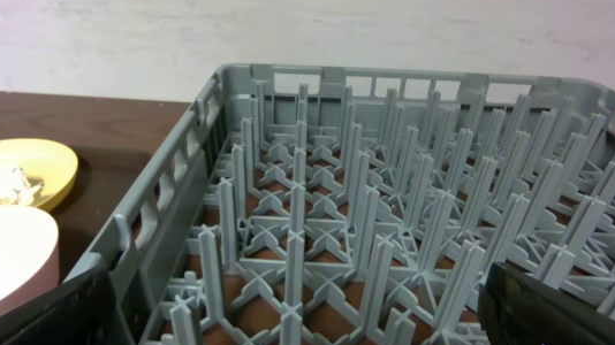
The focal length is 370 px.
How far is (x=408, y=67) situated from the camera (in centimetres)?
57.3

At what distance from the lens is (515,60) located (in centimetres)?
56.2

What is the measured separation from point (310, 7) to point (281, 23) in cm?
4.8

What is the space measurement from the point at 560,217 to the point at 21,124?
69.5 centimetres

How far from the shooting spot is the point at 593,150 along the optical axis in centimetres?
47.1

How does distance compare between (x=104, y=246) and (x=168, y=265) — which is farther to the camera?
(x=168, y=265)

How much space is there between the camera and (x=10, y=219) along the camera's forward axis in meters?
0.291

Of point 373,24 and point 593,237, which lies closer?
point 593,237

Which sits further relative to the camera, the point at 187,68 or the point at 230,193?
the point at 187,68

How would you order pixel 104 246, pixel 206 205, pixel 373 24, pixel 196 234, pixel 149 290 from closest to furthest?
1. pixel 104 246
2. pixel 149 290
3. pixel 196 234
4. pixel 206 205
5. pixel 373 24

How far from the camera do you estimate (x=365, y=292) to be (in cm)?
25.4

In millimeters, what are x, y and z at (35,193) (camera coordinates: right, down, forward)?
(-274, 22, 362)

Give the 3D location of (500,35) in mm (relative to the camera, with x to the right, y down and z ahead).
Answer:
(279, -199, 544)

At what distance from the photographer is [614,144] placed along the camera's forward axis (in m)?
0.451

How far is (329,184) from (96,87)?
17.81 inches

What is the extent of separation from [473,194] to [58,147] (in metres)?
0.453

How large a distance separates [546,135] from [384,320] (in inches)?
13.39

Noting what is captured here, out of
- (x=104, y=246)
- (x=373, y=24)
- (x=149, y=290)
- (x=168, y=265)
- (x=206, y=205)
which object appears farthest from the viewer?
(x=373, y=24)

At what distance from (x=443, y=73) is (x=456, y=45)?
0.094 m

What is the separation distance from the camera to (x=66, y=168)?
0.398m

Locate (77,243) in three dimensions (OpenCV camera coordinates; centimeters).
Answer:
(-20.8, 6.4, 33.0)

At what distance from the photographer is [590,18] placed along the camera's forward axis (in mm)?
529

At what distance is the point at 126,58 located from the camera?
1.901 feet
